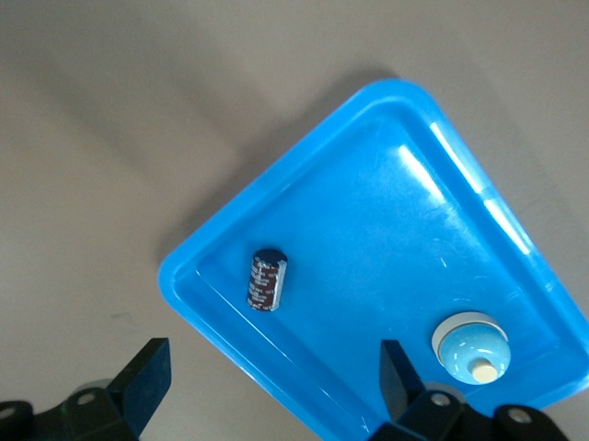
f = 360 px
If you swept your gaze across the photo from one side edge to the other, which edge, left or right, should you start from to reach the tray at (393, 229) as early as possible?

Right

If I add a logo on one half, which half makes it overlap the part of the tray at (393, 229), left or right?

Right

